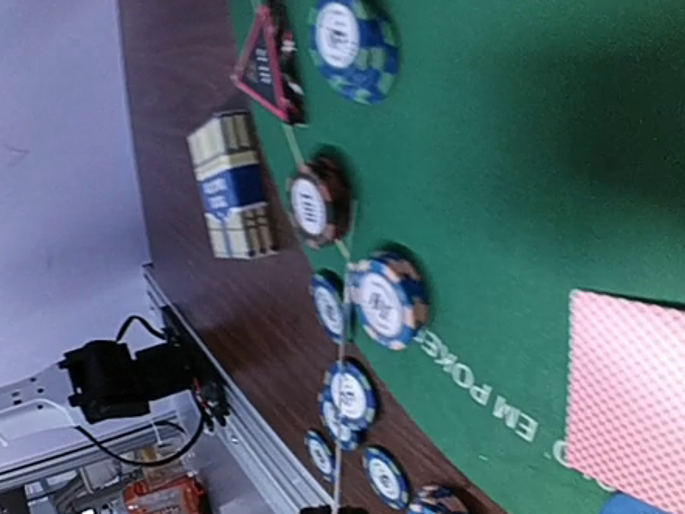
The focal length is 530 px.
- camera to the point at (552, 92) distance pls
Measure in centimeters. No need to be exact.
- roughly 14 cm
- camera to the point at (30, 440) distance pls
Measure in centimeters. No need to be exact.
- roughly 73 cm
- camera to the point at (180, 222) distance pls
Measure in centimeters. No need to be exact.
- roughly 51 cm
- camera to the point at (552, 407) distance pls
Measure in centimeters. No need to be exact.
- roughly 16 cm
